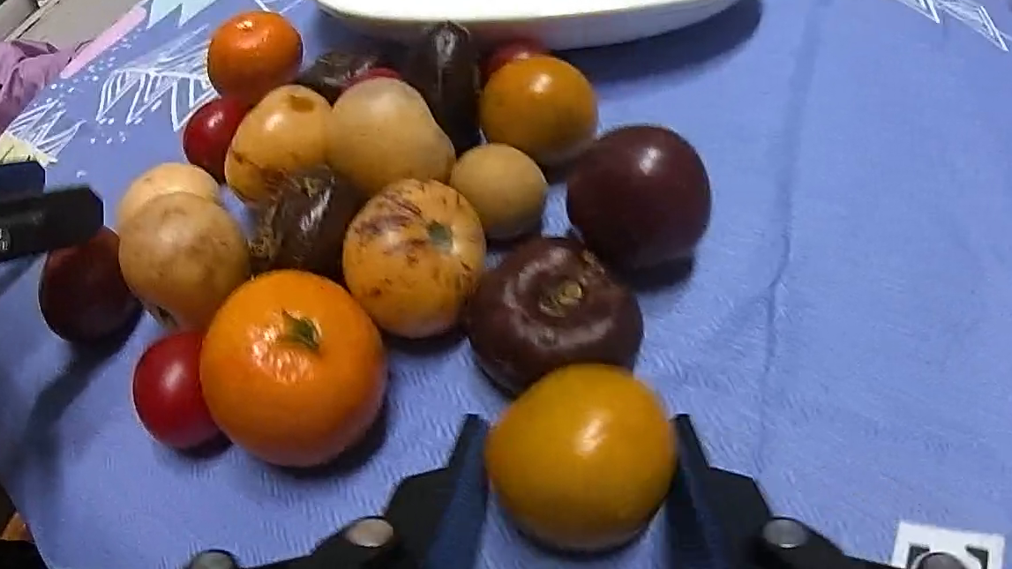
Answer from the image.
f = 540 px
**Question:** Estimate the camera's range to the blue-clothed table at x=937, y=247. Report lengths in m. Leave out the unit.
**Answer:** 0.161

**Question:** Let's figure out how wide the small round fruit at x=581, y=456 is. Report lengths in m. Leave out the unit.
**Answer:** 0.036

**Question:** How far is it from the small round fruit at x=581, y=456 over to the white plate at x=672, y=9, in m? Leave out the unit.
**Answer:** 0.173

